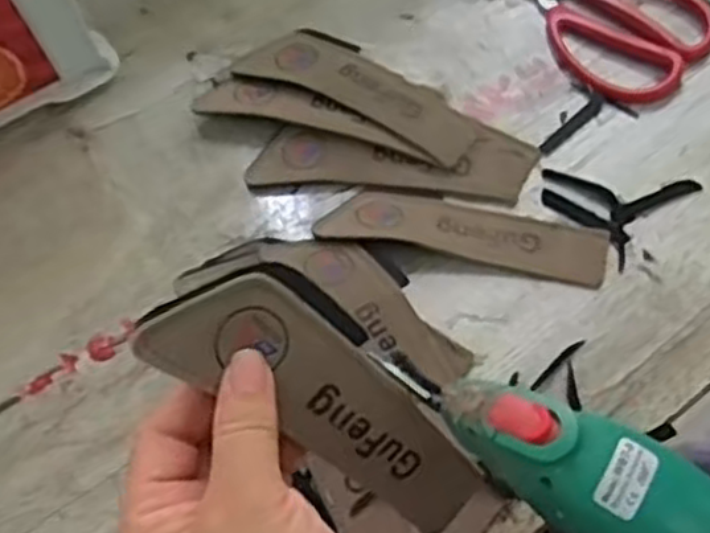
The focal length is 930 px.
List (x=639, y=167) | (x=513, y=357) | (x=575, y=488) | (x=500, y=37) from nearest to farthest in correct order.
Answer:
1. (x=575, y=488)
2. (x=513, y=357)
3. (x=639, y=167)
4. (x=500, y=37)

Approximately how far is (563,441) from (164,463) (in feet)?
0.436

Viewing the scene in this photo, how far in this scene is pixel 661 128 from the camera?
543mm

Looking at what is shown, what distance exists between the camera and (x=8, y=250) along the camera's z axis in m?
0.548

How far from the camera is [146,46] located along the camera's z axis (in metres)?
0.627

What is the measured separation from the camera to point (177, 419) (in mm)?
327

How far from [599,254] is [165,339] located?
0.270m

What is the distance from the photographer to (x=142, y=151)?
0.578 m

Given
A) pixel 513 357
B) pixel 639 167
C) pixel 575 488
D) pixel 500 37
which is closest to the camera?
pixel 575 488

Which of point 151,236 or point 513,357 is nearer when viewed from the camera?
point 513,357

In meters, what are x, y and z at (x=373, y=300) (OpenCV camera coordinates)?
(0.010, 0.018, 0.480)

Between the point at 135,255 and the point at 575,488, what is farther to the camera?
the point at 135,255

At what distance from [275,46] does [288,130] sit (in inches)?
2.81

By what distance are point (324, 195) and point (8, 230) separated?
0.177 meters

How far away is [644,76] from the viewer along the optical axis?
56.0cm

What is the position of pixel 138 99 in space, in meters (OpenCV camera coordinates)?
(-0.133, -0.104, 0.601)

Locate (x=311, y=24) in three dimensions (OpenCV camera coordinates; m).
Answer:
(-0.028, -0.158, 0.614)

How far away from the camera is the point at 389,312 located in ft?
1.567

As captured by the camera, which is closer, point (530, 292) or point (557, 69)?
point (530, 292)

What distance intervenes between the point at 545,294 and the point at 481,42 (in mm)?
187

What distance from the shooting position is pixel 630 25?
1.895 ft

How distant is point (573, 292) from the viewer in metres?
0.492

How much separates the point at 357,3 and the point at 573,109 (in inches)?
6.48
